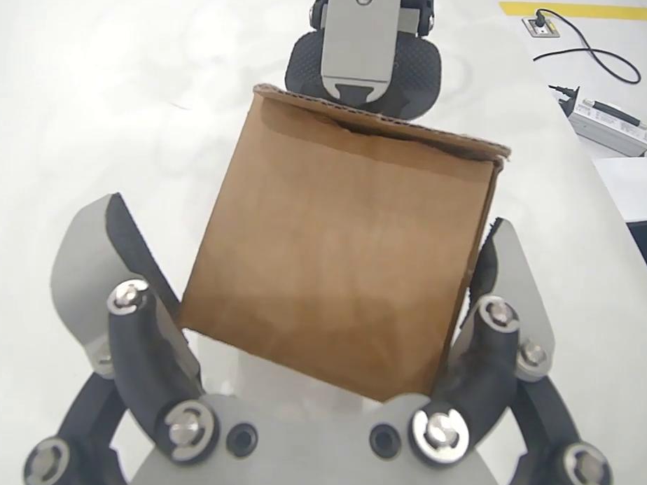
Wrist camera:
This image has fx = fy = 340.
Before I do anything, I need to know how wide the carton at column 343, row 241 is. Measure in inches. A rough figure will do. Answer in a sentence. Measured across, the carton at column 343, row 241 comes to 3 inches.
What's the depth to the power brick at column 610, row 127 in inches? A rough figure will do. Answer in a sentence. Relative to the camera, the power brick at column 610, row 127 sits at a depth of 38 inches.
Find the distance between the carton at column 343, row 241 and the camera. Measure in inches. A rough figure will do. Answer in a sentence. As far as I can tell, the carton at column 343, row 241 is 4 inches from the camera.
